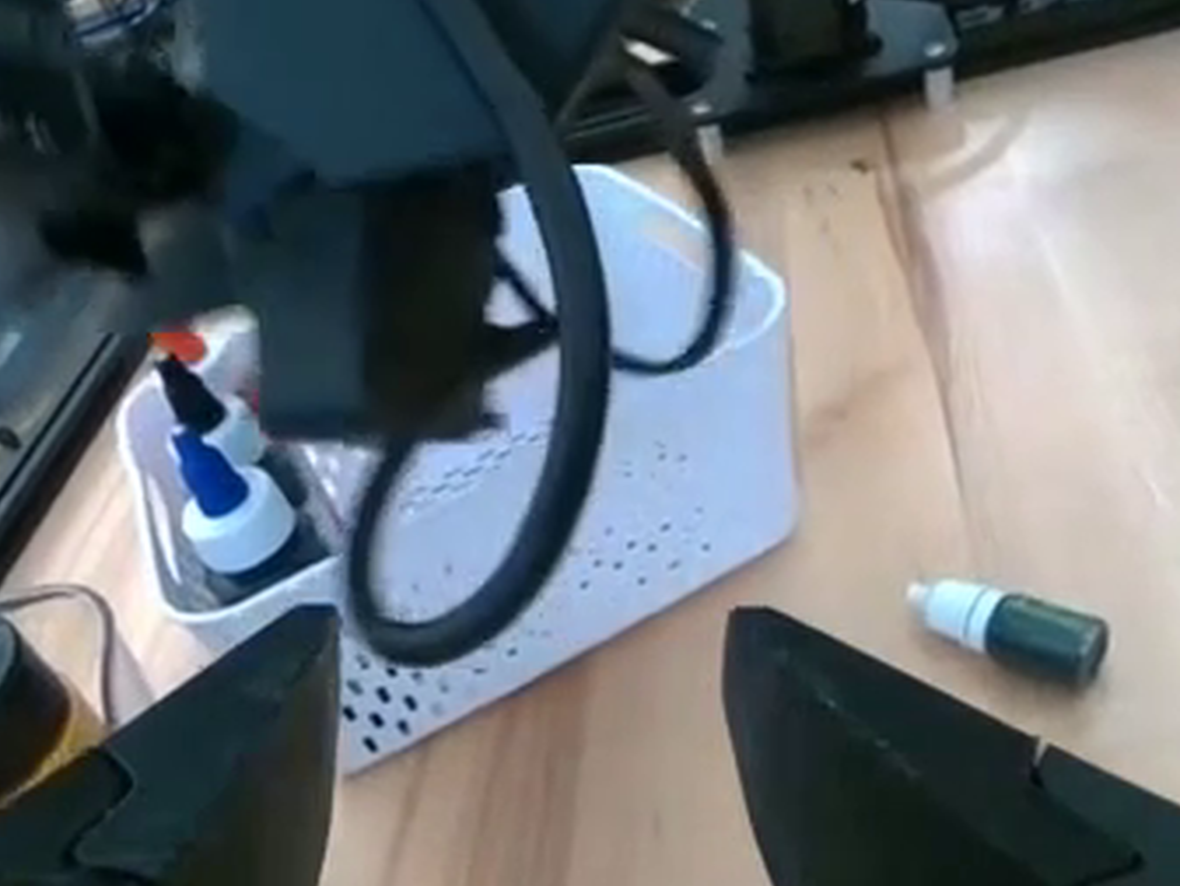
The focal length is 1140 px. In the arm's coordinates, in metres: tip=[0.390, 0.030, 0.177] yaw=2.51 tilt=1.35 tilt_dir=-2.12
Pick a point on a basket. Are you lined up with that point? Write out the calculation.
Basket: pixel (695, 492)
Where the gripper would land, going straight down: below the picture
Error right in the picture ≈ 0.025 m
Error up in the picture ≈ 0.198 m
Picture right, in the arm's axes = (cos(yaw), sin(yaw)) = (cos(2.51), sin(2.51)) = (-0.807, 0.590)
Picture up, in the arm's axes = (-sin(yaw), cos(yaw)) = (-0.590, -0.807)
Move = error right × picture right + error up × picture up = 0.025 × (-0.807, 0.590) + 0.198 × (-0.590, -0.807) = (-0.137, -0.145) m
Goal = tip + move = (0.390, 0.030) + (-0.137, -0.145) = (0.253, -0.115) m
Distance to move = √((-0.137)² + (-0.145)²) = 0.199 m
Lined up (within 0.02 m)? 0.199 ≥ 0.02, so no
